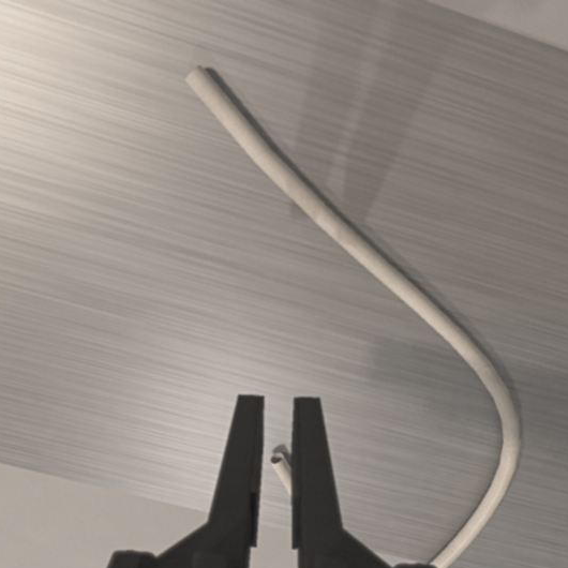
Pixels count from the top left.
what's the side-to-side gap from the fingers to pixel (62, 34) Left 6.6 centimetres.
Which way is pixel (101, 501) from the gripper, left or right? Left.
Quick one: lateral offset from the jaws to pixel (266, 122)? Left 0.5 centimetres.
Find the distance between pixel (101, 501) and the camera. Roughly 22.1 centimetres.
